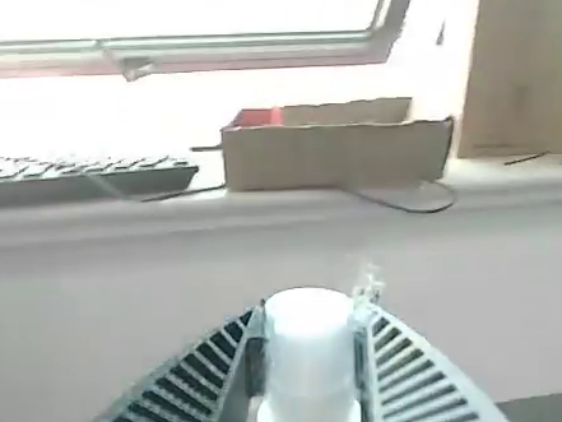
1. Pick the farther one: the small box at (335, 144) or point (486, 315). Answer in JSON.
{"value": "point (486, 315)"}
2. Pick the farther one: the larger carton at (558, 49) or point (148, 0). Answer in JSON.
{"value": "point (148, 0)"}
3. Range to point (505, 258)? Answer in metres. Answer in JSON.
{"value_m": 0.572}
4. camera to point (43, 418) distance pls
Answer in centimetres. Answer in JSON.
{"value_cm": 52.0}
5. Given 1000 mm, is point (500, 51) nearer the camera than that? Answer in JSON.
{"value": true}
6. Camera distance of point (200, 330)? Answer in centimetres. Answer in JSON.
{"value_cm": 52.9}
